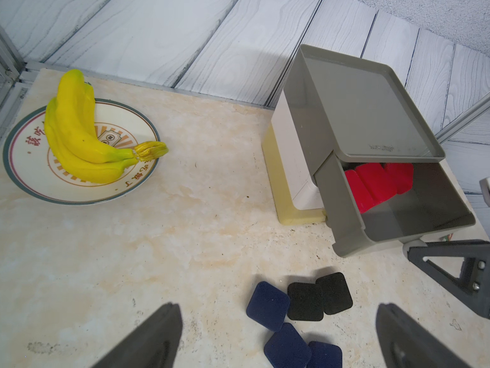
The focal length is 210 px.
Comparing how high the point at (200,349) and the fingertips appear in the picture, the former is lower.
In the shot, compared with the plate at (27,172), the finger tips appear lower.
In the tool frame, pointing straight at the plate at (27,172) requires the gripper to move down.
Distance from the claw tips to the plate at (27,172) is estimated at 41.7 centimeters.
